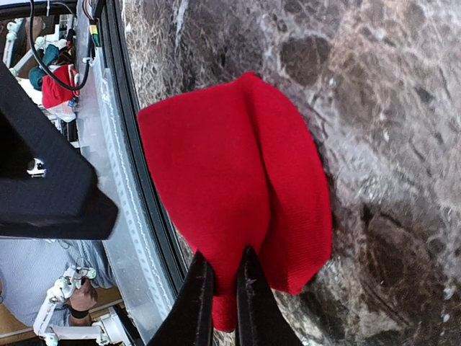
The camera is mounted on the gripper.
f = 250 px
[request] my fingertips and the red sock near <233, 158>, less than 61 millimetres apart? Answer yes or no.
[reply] yes
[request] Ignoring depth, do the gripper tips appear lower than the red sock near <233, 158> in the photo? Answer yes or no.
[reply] yes
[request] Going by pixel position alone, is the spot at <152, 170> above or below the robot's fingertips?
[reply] above
